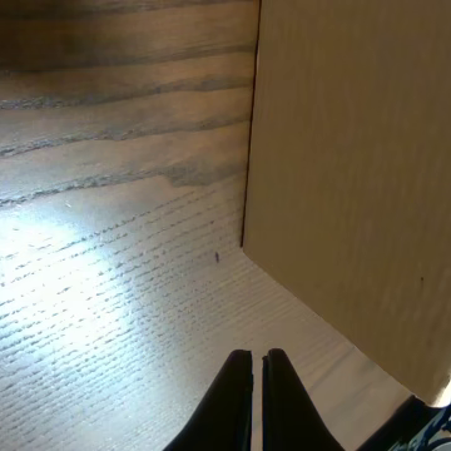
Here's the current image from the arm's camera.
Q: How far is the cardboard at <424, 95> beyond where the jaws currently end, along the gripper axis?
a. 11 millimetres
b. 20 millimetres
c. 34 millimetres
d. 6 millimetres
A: c
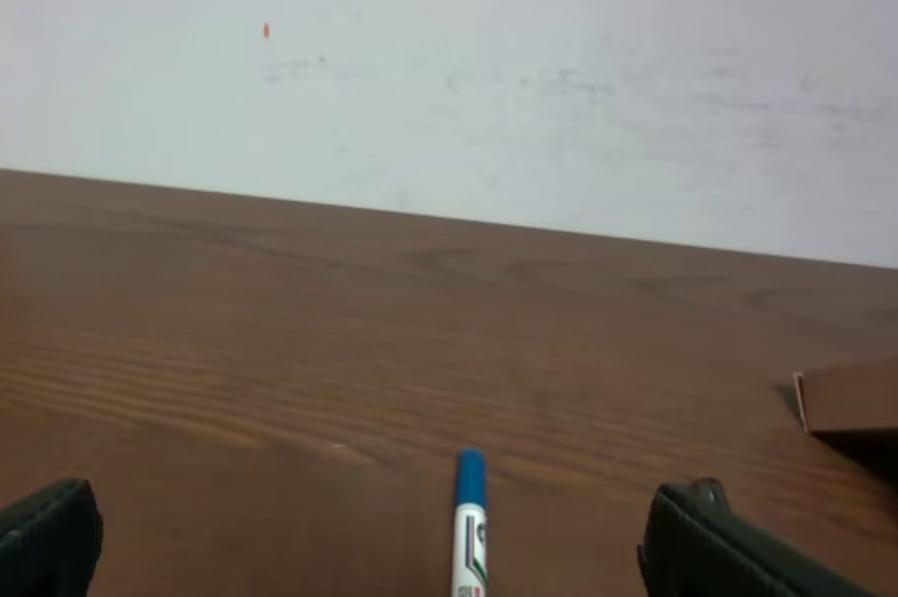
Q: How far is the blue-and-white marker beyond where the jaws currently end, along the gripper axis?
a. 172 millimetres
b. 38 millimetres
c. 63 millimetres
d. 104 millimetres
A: d
